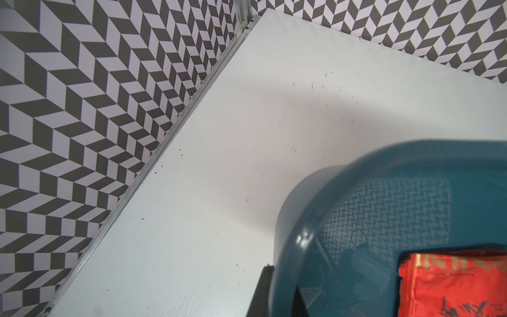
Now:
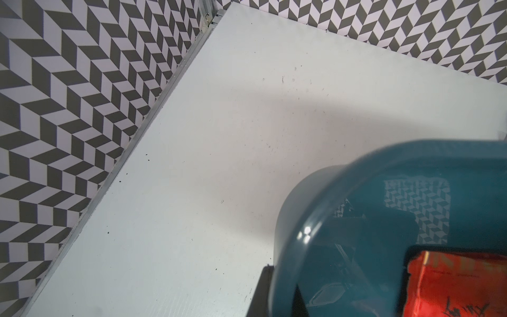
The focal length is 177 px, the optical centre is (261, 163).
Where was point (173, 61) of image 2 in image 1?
[208, 64]
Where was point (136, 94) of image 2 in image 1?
[174, 92]
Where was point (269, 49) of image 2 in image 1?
[302, 54]
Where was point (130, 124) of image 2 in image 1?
[166, 120]
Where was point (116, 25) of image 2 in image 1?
[164, 29]
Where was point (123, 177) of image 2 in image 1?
[159, 169]
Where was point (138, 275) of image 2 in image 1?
[165, 262]
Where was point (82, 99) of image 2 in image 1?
[130, 96]
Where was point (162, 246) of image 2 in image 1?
[188, 237]
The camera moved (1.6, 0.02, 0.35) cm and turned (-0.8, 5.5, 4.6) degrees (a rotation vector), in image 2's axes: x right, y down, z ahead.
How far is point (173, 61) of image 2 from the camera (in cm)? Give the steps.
In image 1: (208, 64)
Lens distortion: small, but non-square pixels can throw off triangulation
Depth ≈ 38.3 cm
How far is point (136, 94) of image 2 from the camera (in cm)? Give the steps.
In image 1: (174, 92)
Lens distortion: small
Without the rotation = (174, 92) rotated by (0.8, -5.5, -4.6) degrees = (145, 93)
Parallax in x = 145 - 136 = 9 px, too small to triangulate
Depth ≈ 33.1 cm
